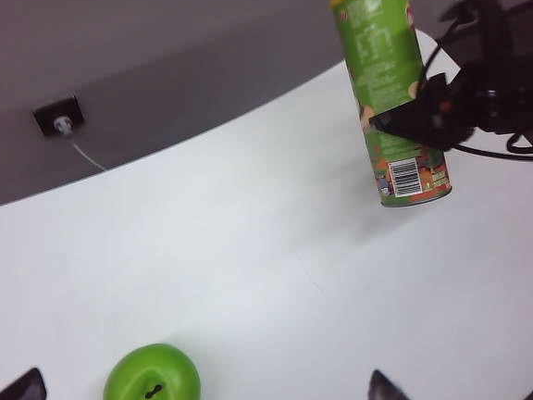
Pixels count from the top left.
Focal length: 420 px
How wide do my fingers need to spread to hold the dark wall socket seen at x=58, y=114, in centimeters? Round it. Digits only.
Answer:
9
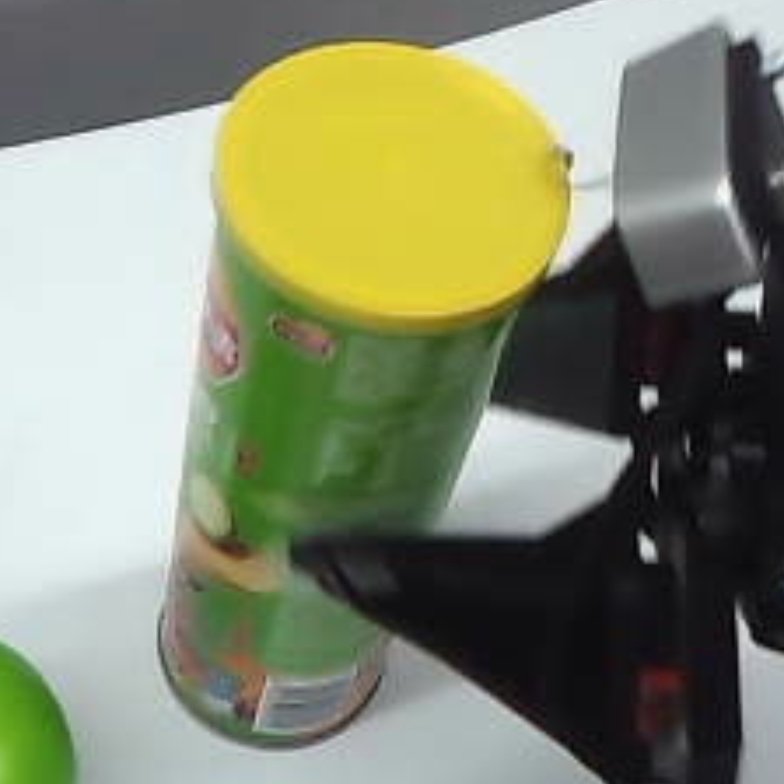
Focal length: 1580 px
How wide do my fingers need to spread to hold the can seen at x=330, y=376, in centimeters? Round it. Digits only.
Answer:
6
